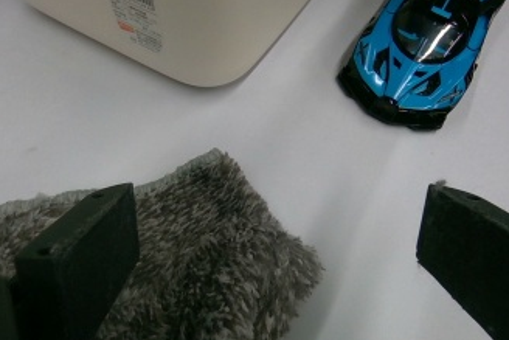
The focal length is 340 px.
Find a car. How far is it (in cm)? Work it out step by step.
Location: (408, 67)
Opposite edges: (371, 19), (474, 70)
Apparent span = √((474 - 371)² + (70 - 19)²) = 115 px
Physical span ≈ 6.7 cm
Distance = focal length · physical span / apparent span = 340 · 6.7 / 115 = 19.8 cm
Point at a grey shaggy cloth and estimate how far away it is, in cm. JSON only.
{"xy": [227, 274], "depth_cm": 10.0}
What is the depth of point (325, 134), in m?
0.192
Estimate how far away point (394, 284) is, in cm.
15.5
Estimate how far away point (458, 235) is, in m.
0.081
